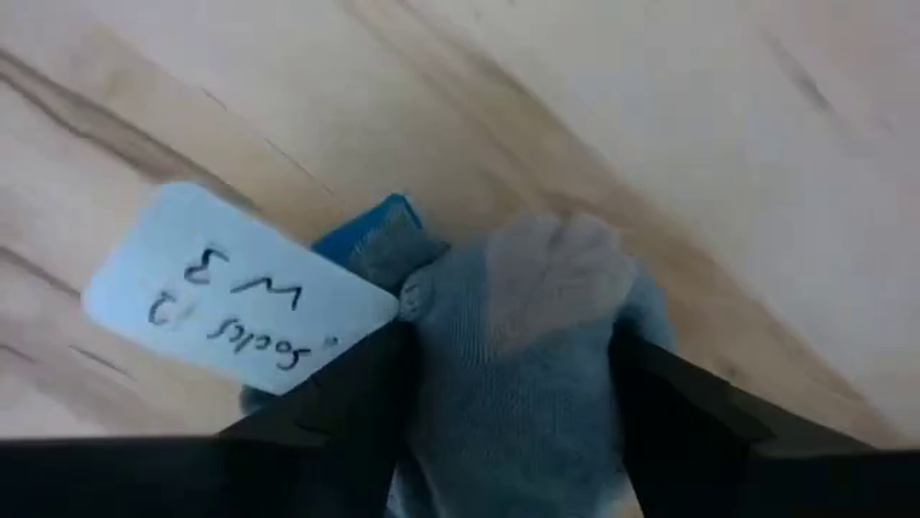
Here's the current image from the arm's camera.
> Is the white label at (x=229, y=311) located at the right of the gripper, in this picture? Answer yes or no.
no
